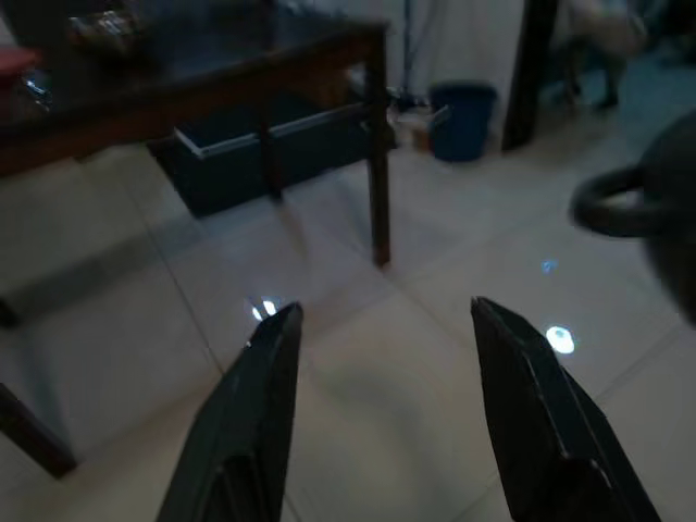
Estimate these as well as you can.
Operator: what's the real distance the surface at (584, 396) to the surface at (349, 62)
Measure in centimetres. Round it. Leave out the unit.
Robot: 94
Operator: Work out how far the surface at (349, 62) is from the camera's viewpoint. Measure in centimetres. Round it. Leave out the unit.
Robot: 91
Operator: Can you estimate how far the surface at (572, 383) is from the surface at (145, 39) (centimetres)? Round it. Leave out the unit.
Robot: 105
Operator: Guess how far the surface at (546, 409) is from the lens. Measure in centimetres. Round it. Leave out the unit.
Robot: 7
